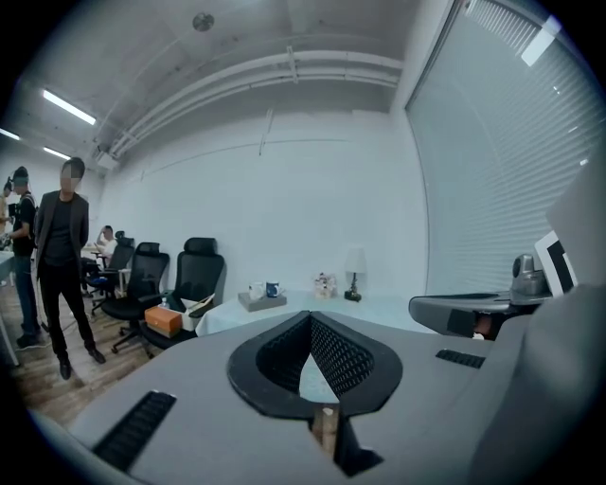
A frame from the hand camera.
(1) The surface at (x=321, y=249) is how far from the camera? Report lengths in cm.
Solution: The camera is 112.0 cm from the surface at (x=321, y=249).
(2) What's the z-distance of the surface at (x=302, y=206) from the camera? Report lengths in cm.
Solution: Looks like 115.6 cm.
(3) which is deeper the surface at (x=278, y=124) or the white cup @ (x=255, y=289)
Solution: The surface at (x=278, y=124) is the farther one.
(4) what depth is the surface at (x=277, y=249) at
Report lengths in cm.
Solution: About 115.4 cm.
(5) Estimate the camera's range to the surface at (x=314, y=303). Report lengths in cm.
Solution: Around 86.5 cm.
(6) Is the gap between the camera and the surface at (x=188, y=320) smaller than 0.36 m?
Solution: no
